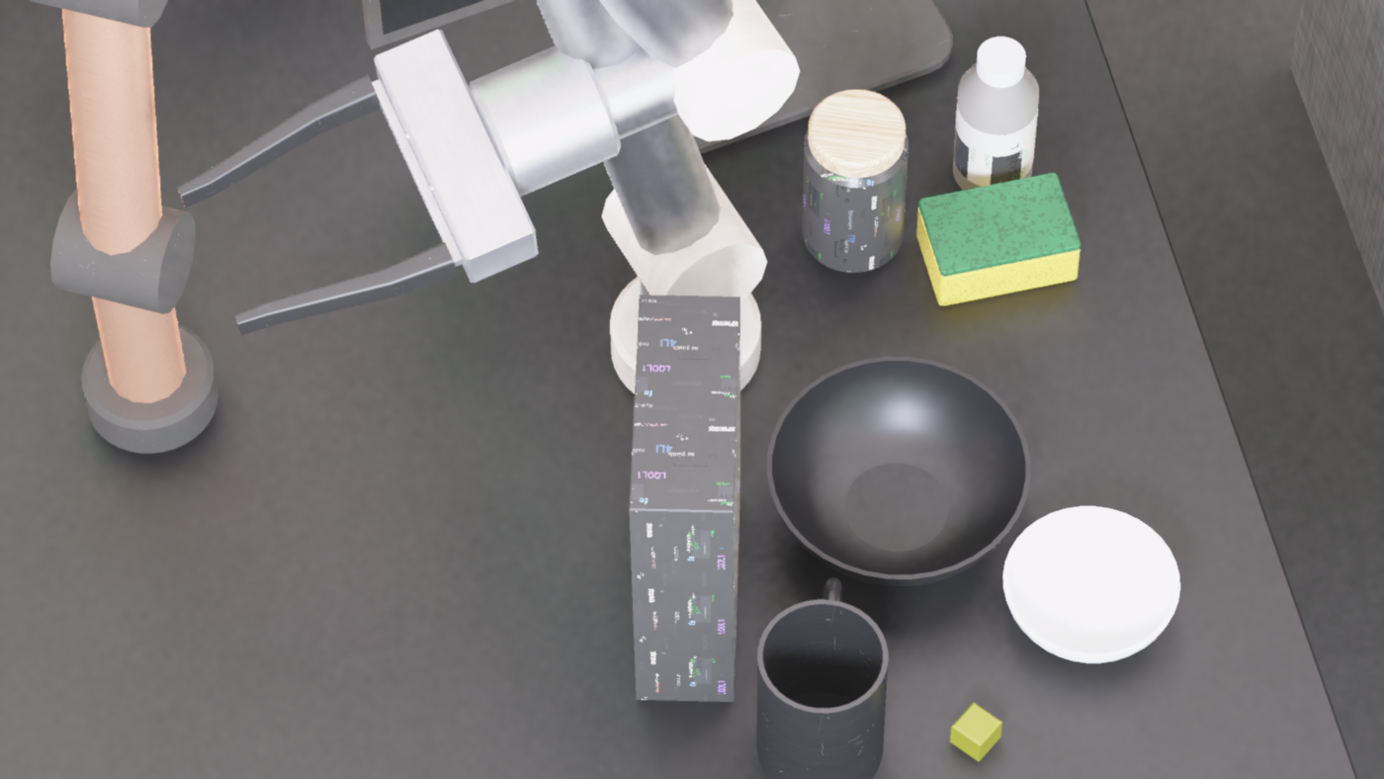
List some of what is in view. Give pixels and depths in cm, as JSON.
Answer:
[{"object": "mug", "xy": [821, 691], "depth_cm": 273.1}]

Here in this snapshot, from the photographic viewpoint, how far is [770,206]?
9.625 ft

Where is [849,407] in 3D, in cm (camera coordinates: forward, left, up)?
(281.8, -9.8, -1.1)

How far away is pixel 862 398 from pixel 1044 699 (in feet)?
0.74

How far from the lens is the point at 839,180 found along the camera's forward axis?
2821mm

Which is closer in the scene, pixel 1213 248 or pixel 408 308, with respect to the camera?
pixel 408 308

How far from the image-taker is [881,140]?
9.235 feet

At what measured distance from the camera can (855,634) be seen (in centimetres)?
266.1

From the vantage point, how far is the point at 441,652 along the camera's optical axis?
275.3cm

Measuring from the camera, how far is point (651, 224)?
2701 mm

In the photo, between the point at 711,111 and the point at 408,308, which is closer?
the point at 711,111

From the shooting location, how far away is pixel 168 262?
8.838 ft

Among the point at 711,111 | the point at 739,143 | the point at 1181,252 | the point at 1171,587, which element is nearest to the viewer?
the point at 711,111

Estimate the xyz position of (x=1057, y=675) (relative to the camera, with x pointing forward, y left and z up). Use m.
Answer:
(2.741, -0.220, -0.173)

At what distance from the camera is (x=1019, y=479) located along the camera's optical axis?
2.77m

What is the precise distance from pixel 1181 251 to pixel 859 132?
34.95 inches

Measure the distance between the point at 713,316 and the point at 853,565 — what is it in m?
0.23

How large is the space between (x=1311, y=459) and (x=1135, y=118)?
0.35 metres
